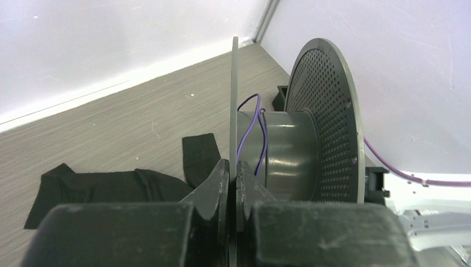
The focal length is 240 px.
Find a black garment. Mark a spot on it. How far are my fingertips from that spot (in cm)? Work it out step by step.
Where the fingertips would meet: pixel (231, 163), depth ~ 14.9 cm
Black garment: pixel (201, 156), depth ~ 64.0 cm
Ahead = object depth - fingertip depth = 64.0 - 14.9 = 49.1 cm
Right of the fingertips ~ -8.7 cm
Down from the fingertips ~ 3.8 cm
Straight-line distance = sqrt(ahead**2 + right**2 + down**2) = sqrt(49.1**2 + (-8.7)**2 + 3.8**2) = 50.0 cm
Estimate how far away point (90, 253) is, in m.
0.03
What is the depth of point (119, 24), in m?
0.57
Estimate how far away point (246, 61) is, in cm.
90.6
